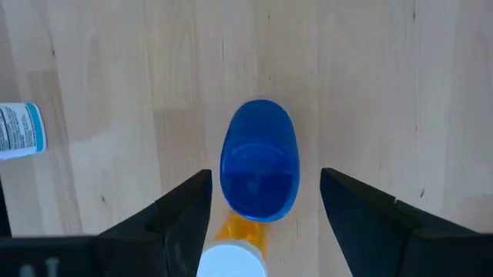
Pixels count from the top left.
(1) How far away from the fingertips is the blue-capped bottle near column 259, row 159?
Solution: 11 millimetres
